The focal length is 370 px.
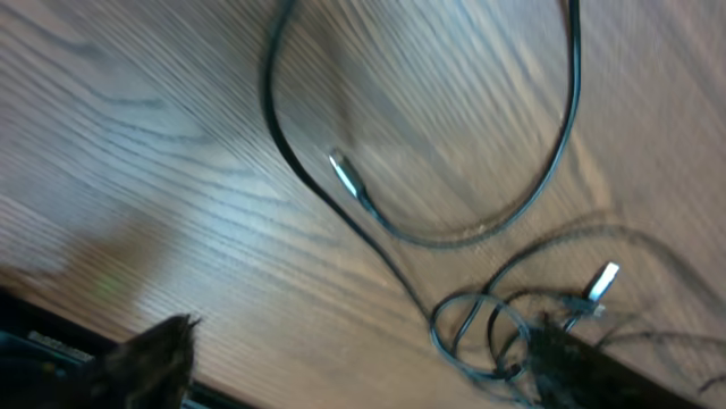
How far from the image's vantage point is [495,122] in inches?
8.65

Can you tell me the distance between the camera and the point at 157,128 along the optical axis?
212 mm

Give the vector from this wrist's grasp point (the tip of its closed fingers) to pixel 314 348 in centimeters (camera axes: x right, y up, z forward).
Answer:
(-4.2, -9.1, 22.6)

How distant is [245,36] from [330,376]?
294 millimetres

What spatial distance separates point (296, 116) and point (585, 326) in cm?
30.7

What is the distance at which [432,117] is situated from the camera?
0.22 metres

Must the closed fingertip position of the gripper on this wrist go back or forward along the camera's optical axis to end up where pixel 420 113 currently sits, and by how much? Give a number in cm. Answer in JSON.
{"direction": "forward", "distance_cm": 11.9}

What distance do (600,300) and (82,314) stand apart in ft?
1.39

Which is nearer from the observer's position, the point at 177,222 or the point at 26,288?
the point at 177,222

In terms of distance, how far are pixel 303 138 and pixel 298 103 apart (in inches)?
0.80

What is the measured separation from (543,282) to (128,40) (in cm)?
32.0

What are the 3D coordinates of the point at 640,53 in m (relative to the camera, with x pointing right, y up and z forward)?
(0.154, 0.084, 0.203)

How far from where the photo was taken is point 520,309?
309 mm

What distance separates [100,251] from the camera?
25.6cm

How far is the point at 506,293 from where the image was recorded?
29.8 centimetres

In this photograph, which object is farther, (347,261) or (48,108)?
(347,261)

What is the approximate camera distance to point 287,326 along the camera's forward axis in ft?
1.00

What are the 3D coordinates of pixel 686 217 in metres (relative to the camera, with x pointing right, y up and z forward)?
(0.236, -0.009, 0.267)

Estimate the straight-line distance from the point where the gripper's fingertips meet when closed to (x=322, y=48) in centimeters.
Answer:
15.3

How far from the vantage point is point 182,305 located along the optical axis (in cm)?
28.7

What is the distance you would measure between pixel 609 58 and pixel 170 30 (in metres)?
0.24

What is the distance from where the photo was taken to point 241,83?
20.1 cm

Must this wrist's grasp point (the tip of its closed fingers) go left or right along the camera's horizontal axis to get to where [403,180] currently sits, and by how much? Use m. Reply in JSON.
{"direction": "right", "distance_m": 0.026}

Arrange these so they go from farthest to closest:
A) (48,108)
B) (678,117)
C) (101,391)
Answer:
(678,117) → (48,108) → (101,391)

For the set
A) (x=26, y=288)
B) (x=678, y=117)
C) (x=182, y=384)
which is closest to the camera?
(x=182, y=384)

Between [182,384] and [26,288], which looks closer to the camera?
[182,384]

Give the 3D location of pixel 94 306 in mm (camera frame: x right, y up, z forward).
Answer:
(-209, -78, 283)
